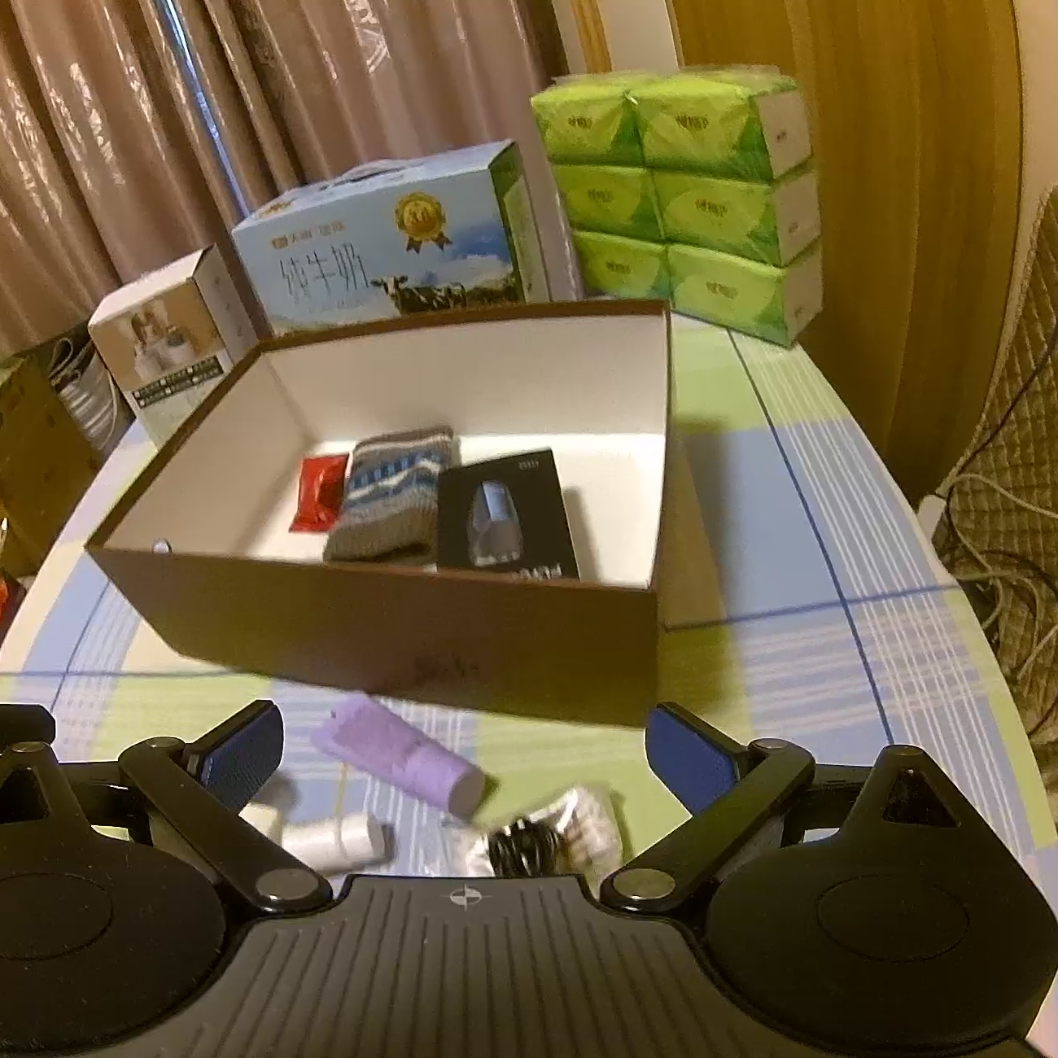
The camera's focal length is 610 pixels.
Let me know whether the purple tube exceeds 0.06 m in width.
No

The brown open box or the small white carton, which one's closer?
The brown open box

the depth at the milk carton case? Roughly is fine.
Around 0.49 m

